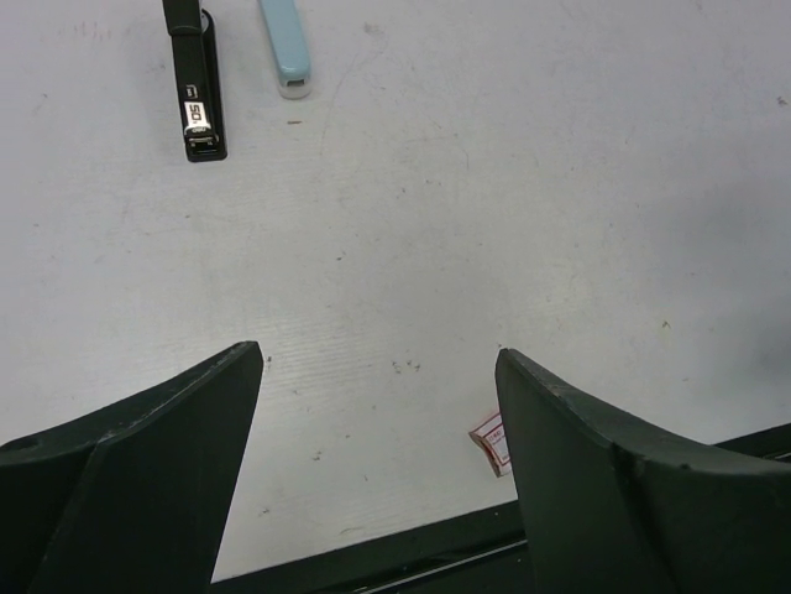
### Horizontal alignment with the little box at pixel (492,443) requires moving which way, left or right? Tell me briefly.
The little box at pixel (492,443)? right.

### Horizontal alignment with the stapler at pixel (195,93) requires moving which way, left or right? Tell me briefly.
The stapler at pixel (195,93)? left.

### depth of the little box at pixel (492,443)
Answer in a sentence.
It's 36.5 centimetres away.

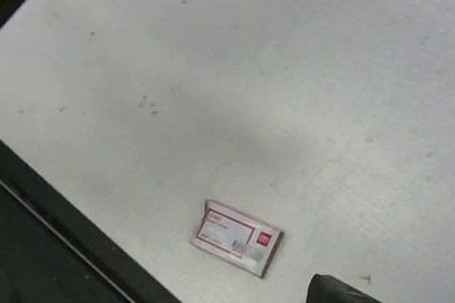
### Horizontal alignment with the small red-and-white box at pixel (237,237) requires moving which way, left or right? Tell me briefly.
The small red-and-white box? right.

### depth of the small red-and-white box
Answer in a sentence.
It's 40.6 centimetres away.

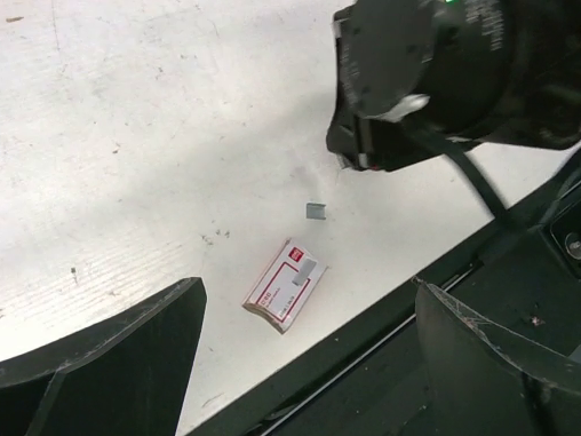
### Horizontal alignment with the small red-and-white staple box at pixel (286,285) requires moving which way, left or right? Tell me briefly.
The small red-and-white staple box? left.

### depth of the small red-and-white staple box
Answer in a sentence.
It's 36.0 centimetres away.

